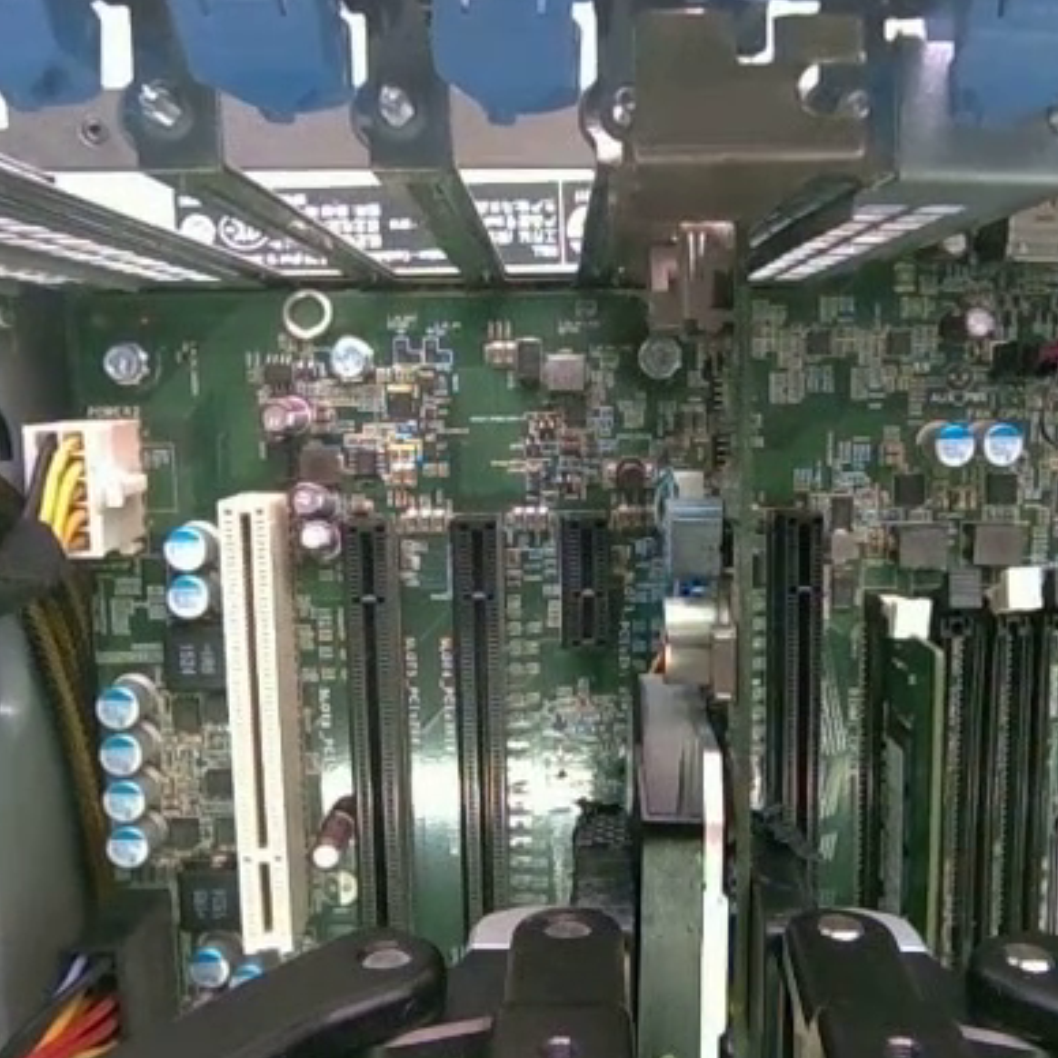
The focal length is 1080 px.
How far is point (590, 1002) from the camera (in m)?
0.09
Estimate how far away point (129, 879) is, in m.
0.21
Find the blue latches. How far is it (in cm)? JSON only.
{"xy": [257, 12], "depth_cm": 7.9}
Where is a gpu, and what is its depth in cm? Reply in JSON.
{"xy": [680, 783], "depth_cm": 12.9}
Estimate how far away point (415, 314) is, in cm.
20.4
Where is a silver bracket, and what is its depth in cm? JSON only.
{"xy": [721, 118], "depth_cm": 9.1}
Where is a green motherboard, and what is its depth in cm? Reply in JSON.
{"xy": [500, 388], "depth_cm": 20.6}
